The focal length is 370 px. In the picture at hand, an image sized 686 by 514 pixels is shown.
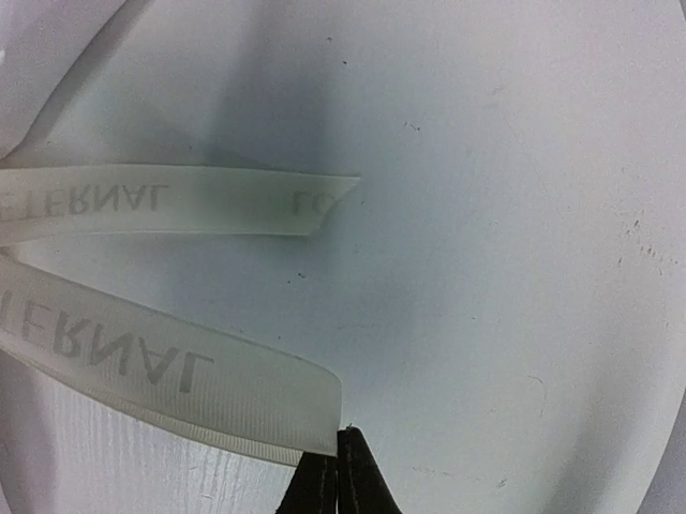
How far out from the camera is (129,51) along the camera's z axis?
0.12 m

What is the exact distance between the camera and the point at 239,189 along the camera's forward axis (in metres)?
0.13

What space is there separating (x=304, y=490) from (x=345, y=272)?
0.09m

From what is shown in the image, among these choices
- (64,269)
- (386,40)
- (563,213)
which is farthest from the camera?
(563,213)

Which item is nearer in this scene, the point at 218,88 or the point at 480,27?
the point at 218,88

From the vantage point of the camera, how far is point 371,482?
0.07 meters

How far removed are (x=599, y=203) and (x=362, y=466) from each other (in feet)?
0.64

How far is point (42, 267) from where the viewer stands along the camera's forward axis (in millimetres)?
116

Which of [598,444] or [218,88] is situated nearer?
[218,88]

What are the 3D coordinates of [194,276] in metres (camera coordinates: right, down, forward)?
(-0.052, 0.007, 0.131)

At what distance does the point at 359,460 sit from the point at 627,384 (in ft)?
0.75

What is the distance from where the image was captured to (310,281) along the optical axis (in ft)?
0.46

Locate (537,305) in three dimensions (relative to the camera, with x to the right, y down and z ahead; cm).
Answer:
(10.1, 2.4, 16.5)

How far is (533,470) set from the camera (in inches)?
6.70

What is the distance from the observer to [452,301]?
154 mm

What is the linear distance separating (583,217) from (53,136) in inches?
10.28

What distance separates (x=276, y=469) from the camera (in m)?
0.14
